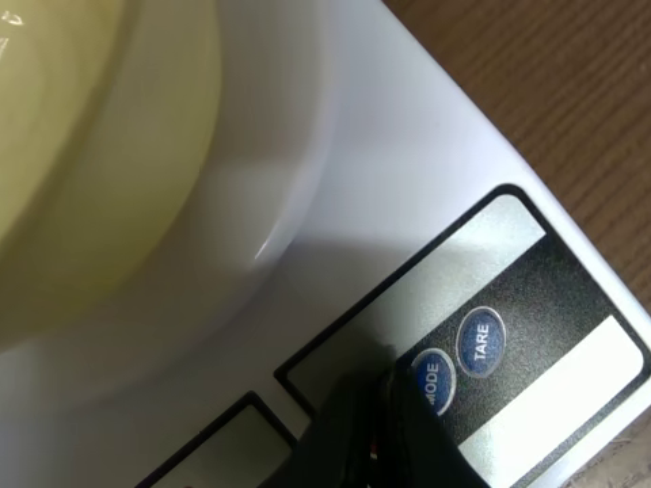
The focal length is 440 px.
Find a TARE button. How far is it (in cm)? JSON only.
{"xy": [480, 340], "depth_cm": 9.7}
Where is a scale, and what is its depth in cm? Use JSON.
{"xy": [438, 275], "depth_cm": 9.7}
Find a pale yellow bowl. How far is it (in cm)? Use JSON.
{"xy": [80, 79], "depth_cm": 7.9}
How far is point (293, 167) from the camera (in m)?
0.087
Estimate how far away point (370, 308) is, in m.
0.096
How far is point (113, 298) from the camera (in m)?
0.082
